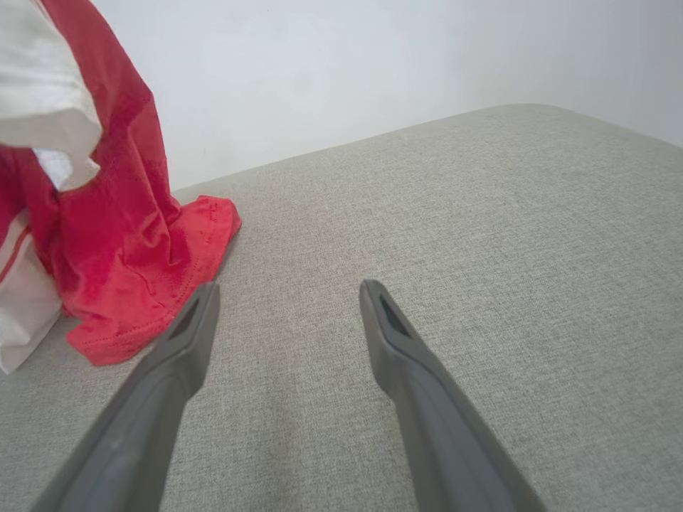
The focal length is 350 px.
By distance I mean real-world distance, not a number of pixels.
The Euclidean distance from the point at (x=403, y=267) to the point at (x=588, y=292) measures 9.8 cm.
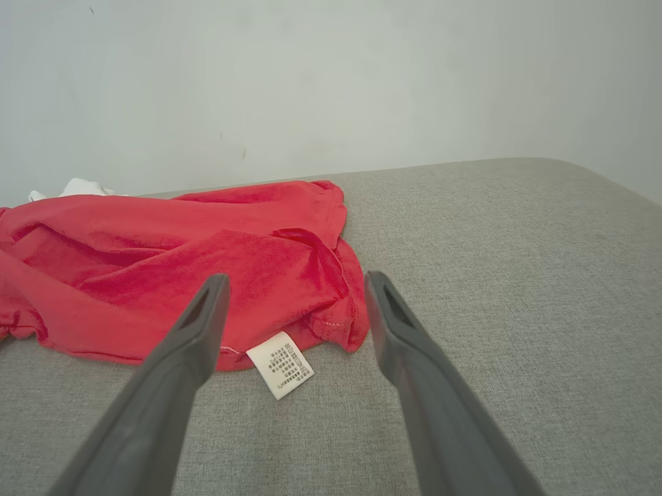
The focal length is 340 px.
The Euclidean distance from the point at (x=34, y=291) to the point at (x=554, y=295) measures 35.7 cm.
